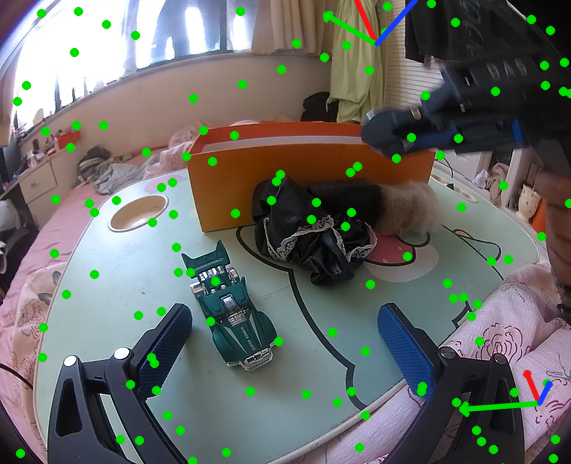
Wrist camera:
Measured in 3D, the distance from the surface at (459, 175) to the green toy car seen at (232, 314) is 37.2 inches.
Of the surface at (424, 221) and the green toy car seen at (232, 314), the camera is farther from the surface at (424, 221).
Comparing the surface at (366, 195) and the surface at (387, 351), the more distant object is the surface at (366, 195).
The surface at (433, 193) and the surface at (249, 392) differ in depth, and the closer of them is the surface at (249, 392).
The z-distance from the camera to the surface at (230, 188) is 6.2 inches.
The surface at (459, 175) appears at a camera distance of 25.2 inches.
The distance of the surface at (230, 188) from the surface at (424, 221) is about 6.3 inches.
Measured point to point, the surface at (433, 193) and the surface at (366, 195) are 3.2 inches apart.
